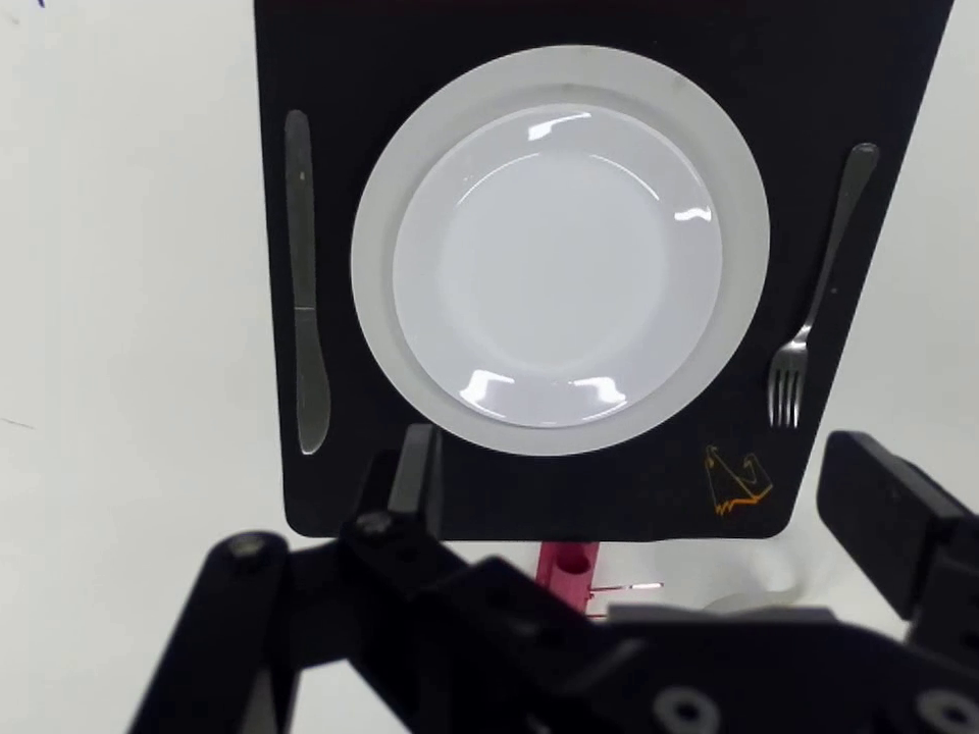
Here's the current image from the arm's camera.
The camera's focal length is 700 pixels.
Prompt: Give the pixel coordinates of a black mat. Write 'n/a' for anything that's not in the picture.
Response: [552, 500]

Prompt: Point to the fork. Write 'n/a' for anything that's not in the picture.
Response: [829, 251]

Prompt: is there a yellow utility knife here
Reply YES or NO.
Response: NO

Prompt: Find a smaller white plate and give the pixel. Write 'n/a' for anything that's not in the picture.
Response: [552, 266]

